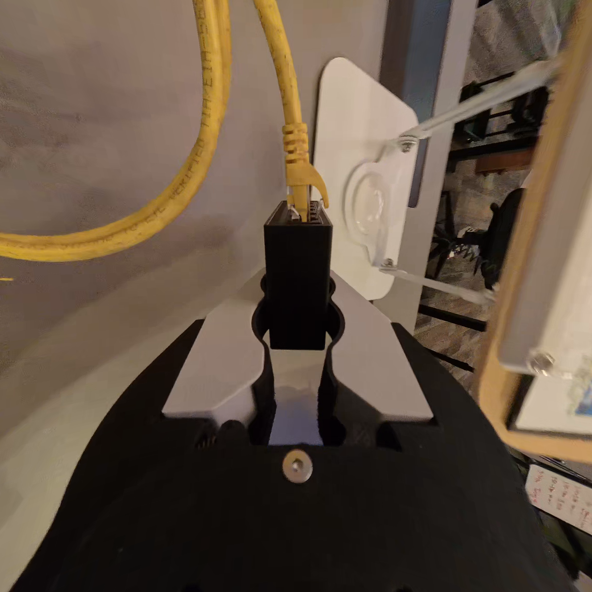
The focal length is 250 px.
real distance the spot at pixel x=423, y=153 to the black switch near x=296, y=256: 13.5 inches
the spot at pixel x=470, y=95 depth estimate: 61.5 inches
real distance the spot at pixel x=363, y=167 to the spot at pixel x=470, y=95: 79.1 inches
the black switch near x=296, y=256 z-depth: 3.5 inches
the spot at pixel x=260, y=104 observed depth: 7.3 inches
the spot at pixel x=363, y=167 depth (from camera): 10.0 inches
